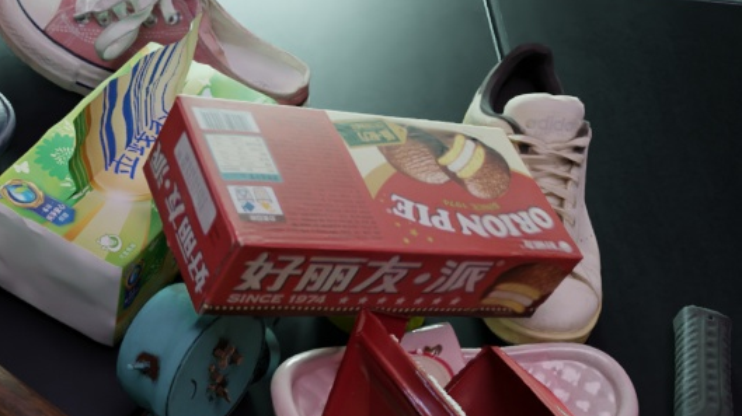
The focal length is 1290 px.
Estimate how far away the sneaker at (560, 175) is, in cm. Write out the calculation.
Edges: (518, 45), (551, 341)
Actual span across the line of sight: about 19.8 cm
Apparent span = sqrt((551 - 518)^2 + (341 - 45)^2) = 298 px
Depth = focal length * actual span / apparent span = 1290 * 19.8 / 298 = 85.7 cm
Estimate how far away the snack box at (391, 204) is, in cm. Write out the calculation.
Edges: (154, 202), (571, 238)
Actual span across the line of sight: about 24.0 cm
Apparent span = sqrt((571 - 154)^2 + (238 - 202)^2) = 419 px
Depth = focal length * actual span / apparent span = 1290 * 24.0 / 419 = 73.9 cm
